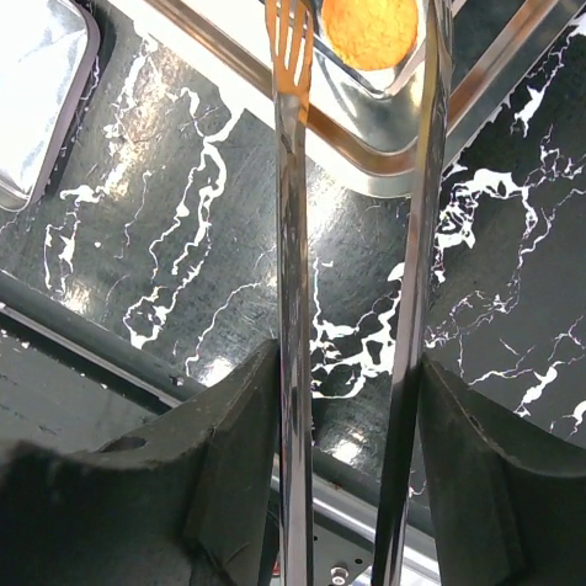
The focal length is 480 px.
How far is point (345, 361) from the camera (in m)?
0.302
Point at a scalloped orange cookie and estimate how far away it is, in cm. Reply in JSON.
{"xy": [371, 28], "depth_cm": 21.4}
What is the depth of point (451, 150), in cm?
23.2
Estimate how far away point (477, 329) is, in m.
0.283
